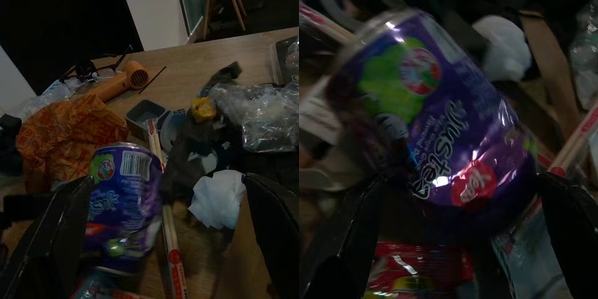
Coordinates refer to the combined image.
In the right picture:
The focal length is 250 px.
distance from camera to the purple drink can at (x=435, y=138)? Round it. 9 cm.
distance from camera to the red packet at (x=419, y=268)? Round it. 13 cm.
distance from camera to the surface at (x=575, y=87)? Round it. 20 cm.
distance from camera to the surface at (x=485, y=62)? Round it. 16 cm.
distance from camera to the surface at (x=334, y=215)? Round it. 7 cm.
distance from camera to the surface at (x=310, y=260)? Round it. 6 cm.
